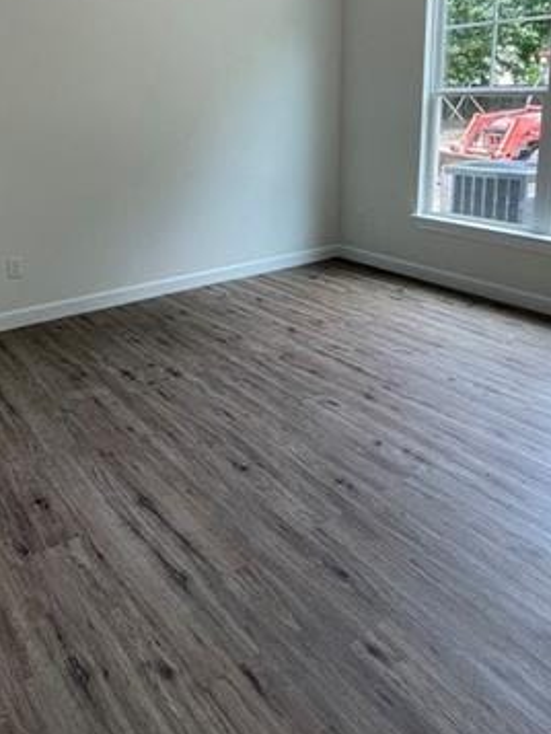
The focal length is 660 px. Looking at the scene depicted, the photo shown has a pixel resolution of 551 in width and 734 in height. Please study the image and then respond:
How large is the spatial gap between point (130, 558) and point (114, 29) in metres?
3.09

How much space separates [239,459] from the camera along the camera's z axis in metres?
2.69

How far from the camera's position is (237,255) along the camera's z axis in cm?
486

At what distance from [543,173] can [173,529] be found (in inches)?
123

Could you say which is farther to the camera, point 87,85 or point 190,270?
point 190,270

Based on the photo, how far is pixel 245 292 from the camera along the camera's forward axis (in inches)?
180

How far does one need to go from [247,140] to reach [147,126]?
2.72ft

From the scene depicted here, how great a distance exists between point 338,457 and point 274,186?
2767 millimetres

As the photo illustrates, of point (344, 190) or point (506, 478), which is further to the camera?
point (344, 190)

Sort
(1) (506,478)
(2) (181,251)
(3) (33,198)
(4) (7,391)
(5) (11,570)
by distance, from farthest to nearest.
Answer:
(2) (181,251) > (3) (33,198) > (4) (7,391) > (1) (506,478) > (5) (11,570)

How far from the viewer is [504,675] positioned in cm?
186

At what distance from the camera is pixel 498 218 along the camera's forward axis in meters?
4.38

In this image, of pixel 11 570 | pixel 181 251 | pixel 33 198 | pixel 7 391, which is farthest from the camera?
pixel 181 251

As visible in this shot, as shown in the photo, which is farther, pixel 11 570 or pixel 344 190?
pixel 344 190

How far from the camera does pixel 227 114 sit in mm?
4374

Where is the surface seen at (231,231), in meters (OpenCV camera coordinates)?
(-0.33, -1.03, 4.75)

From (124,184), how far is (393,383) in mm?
2135

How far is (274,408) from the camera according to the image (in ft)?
10.0

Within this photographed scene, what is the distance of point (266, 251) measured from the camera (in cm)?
503

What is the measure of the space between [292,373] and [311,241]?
86.2 inches

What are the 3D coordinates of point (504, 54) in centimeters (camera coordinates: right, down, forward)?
(146, -201, 399)

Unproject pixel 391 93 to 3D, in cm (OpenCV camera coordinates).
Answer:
(86, -204, 462)

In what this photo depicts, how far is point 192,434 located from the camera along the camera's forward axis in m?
2.84
